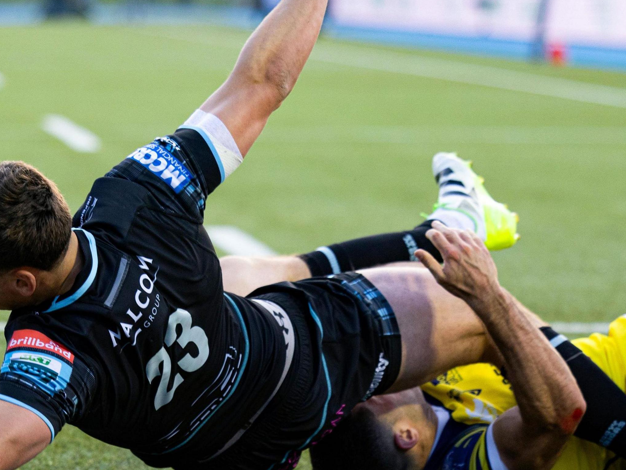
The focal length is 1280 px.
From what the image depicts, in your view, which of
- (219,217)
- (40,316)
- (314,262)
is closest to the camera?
(40,316)

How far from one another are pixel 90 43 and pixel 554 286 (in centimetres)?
2388

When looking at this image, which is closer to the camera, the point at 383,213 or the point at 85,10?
the point at 383,213

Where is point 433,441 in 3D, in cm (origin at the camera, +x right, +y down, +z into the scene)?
(36, 61, 383)

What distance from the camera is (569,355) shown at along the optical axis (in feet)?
12.4

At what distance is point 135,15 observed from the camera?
49761 millimetres

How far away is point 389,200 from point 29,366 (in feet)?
21.4

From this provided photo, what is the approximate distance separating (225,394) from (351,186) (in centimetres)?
663

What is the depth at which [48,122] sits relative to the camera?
1349cm

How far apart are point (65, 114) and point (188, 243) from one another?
11.5 meters

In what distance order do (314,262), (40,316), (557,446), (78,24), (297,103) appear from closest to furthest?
(40,316), (557,446), (314,262), (297,103), (78,24)

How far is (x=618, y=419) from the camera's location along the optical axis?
145 inches

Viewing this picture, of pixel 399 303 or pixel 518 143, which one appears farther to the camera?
pixel 518 143

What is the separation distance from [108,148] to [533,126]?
476 cm

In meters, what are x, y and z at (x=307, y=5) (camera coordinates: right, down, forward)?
(-0.02, -0.66, 3.69)

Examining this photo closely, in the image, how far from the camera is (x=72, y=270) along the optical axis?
284 centimetres

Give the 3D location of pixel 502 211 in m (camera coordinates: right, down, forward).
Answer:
(0.65, -0.08, 4.51)

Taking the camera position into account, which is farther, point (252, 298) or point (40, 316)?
point (252, 298)

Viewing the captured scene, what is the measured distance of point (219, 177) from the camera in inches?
130

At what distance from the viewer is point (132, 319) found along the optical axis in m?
2.84

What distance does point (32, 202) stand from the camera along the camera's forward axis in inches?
109

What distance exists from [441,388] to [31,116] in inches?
421

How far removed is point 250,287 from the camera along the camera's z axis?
155 inches
